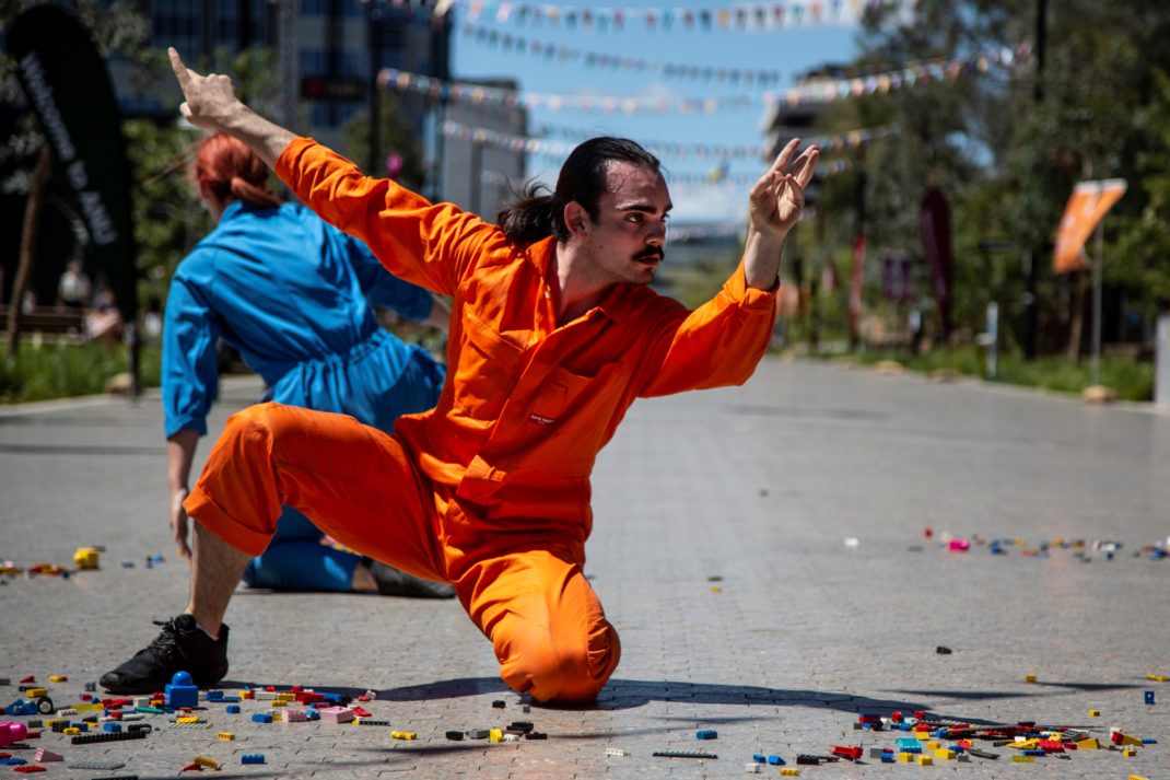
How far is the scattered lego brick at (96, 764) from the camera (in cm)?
378.7
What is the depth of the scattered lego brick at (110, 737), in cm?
403.9
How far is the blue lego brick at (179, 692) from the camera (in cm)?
444.5
